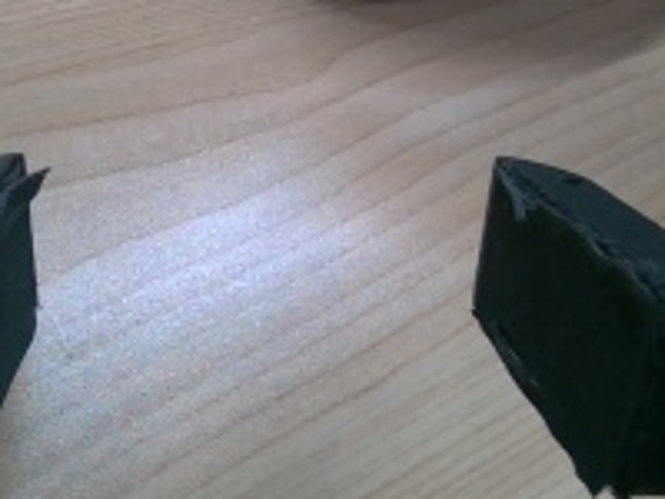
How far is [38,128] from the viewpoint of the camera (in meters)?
0.136

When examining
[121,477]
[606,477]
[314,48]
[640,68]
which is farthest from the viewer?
[640,68]

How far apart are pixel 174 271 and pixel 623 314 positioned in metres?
0.086

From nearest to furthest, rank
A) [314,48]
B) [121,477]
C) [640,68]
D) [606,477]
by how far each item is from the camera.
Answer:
[606,477], [121,477], [314,48], [640,68]

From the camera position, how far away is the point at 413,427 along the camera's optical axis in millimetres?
142

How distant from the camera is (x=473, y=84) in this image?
0.640 feet

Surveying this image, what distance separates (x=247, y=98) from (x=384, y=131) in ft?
0.111

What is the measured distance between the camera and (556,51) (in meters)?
0.217

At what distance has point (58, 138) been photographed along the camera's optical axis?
0.448 feet

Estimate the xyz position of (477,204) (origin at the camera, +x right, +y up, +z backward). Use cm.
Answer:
(3.3, 1.1, -17.5)

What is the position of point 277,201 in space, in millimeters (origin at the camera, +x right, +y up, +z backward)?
(-12, 10, -152)

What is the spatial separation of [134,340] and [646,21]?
0.198m

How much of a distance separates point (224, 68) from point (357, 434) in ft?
0.278

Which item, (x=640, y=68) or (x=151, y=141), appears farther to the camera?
(x=640, y=68)

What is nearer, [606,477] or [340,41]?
[606,477]

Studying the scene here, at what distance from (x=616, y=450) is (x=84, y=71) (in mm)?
122

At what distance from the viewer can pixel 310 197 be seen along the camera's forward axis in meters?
0.156

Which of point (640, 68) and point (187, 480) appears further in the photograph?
point (640, 68)

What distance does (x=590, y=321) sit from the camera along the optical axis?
0.242ft

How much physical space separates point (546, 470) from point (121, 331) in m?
0.087

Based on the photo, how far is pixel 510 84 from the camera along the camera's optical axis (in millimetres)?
201

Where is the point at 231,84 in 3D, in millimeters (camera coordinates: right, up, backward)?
(-23, 37, -161)

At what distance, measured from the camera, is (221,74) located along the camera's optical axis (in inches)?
6.36
